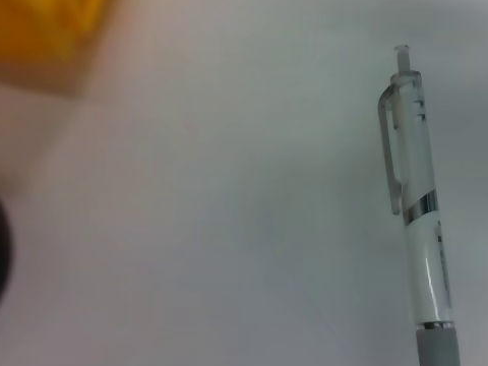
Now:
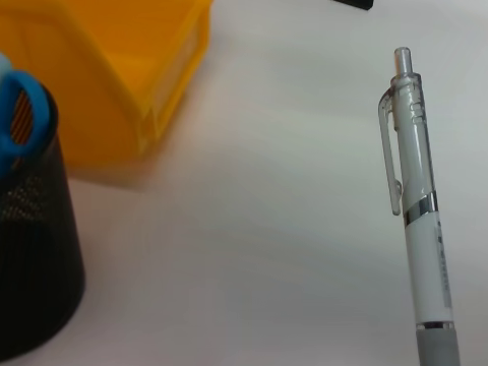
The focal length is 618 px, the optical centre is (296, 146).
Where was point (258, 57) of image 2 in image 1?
out of view
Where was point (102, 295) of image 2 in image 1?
[28, 261]
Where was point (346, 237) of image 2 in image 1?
[362, 155]
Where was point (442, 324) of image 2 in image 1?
moved
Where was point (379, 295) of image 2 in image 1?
[405, 247]
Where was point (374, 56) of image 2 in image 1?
out of view
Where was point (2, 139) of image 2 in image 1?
out of view
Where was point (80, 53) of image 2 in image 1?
out of view
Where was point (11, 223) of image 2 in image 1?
out of view
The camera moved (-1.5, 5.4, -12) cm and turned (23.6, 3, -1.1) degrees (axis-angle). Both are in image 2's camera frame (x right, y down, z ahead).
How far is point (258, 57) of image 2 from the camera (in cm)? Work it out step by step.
In image 1: out of view, so can't triangulate
Depth ≈ 48.1 cm
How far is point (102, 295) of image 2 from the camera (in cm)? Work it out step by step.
In image 1: (28, 261)
Lens distortion: small
Without the rotation = (28, 261) rotated by (-23.6, -3, 1.1) degrees = (-73, 566)
Parallax in y = 566 - 295 = 271 px
Pixels from centre = 566 - 146 = 420 px
Depth = (focal length · move down - pixels from centre · move ahead) / parallax = (618 · 5.4 - 420 · (-12)) / 271 = (3337.2 - (-5040)) / 271 = 8377.2 / 271 = 30.9 cm
